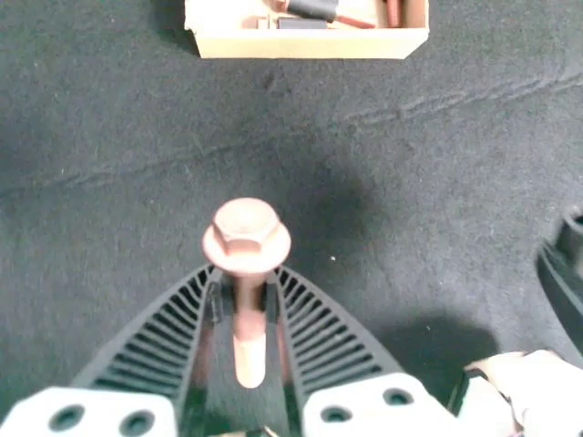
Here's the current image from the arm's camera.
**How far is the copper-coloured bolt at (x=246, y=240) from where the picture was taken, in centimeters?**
about 10.1 centimeters

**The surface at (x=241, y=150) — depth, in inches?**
about 11.6 inches

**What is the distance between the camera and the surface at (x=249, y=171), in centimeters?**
about 29.5 centimeters

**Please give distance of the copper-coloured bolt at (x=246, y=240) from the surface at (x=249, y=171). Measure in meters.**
about 0.197 meters

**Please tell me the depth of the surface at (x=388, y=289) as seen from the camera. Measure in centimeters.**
about 30.2 centimeters

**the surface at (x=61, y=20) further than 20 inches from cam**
no

